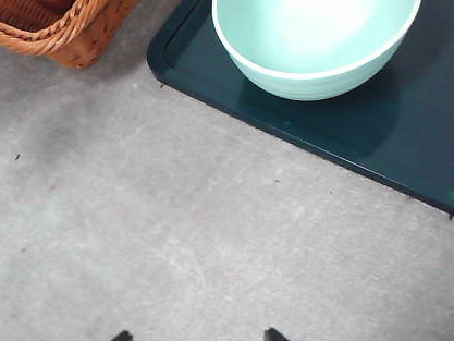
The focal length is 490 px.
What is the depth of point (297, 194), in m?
0.31
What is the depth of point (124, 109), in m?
0.37
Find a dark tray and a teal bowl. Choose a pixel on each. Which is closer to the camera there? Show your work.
Dark tray: at (440, 129), depth ≈ 30.0 cm
Teal bowl: at (309, 33), depth ≈ 33.9 cm
Compare the depths: 30.0 < 33.9
Closer: dark tray
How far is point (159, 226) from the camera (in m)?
0.33
